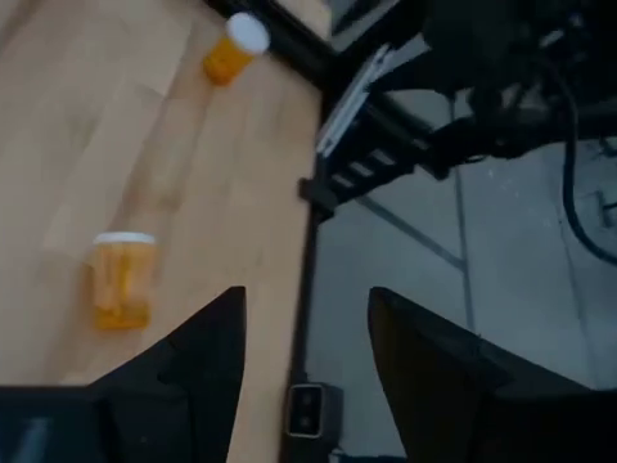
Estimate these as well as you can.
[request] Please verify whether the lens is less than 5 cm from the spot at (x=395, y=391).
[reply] no
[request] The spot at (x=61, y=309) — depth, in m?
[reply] 0.286 m
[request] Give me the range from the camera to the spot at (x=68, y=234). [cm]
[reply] 30.6 cm
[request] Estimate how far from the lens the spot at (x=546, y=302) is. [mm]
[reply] 3310 mm
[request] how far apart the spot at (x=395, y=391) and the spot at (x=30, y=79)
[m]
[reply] 0.376 m
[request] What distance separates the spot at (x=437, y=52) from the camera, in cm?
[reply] 28.3 cm
